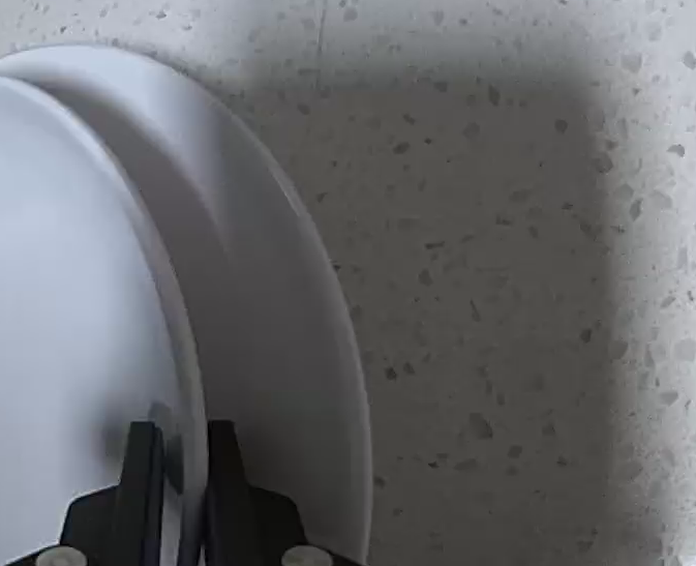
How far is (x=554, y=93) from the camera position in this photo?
0.413ft

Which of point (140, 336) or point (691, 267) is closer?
point (691, 267)

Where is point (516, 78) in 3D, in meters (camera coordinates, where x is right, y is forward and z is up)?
(0.039, 0.129, 0.043)

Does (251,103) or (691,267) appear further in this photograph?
(251,103)

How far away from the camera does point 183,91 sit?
0.456 feet

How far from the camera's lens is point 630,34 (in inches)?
4.77

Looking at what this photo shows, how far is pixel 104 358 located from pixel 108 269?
0.069ft

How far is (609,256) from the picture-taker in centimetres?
11.8

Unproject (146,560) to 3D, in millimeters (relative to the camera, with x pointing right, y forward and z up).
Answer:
(-26, 78, -39)

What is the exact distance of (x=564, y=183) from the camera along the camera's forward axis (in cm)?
12.3

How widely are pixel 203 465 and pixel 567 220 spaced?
0.084 meters

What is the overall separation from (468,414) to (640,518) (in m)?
0.043

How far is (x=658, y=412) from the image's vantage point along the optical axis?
4.32 inches

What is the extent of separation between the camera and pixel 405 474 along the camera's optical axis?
12.4 centimetres

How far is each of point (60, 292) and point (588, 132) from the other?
128mm

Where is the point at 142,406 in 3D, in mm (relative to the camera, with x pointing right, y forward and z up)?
(-45, 131, -28)

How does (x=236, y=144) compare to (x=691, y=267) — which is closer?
(x=691, y=267)

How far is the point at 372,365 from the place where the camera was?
0.424 ft

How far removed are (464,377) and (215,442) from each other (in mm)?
51

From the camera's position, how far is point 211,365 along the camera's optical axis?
132mm
